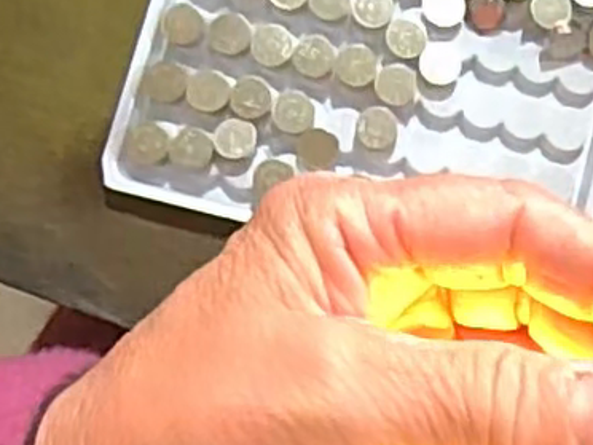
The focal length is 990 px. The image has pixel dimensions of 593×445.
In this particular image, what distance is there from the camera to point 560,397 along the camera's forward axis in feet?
0.60

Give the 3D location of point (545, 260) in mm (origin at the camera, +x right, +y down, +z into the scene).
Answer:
(50, 8, 196)

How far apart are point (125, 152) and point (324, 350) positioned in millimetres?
110

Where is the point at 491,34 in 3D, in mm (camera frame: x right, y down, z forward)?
(53, -51, 263)

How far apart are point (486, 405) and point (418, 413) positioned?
0.51 inches

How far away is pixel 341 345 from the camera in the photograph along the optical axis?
180mm

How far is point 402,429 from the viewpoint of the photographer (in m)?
0.18

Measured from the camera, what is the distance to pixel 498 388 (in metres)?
0.18

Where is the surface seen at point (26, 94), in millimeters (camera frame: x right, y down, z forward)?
(-72, -35, 277)

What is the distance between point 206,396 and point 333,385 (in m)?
0.02

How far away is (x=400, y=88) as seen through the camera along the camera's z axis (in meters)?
0.26

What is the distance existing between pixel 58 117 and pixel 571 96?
139mm

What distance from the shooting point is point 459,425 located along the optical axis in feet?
0.59

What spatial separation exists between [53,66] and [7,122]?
0.02m

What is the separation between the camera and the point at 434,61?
0.854 feet

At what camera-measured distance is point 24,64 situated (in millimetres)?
278

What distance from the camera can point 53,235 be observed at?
0.901 ft

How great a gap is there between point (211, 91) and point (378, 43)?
0.151ft
